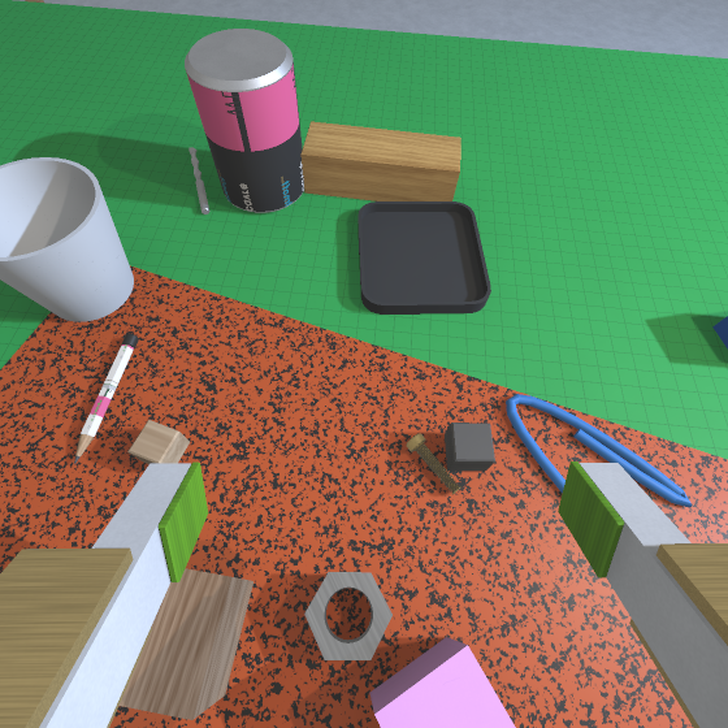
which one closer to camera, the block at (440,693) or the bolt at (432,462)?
The block
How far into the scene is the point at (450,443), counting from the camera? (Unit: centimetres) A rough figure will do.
27 cm
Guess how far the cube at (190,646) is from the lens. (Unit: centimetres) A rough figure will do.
18 cm
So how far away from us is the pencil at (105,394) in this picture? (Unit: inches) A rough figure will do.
11 in
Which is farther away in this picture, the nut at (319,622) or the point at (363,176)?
The point at (363,176)
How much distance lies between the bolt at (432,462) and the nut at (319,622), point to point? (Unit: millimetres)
107 mm
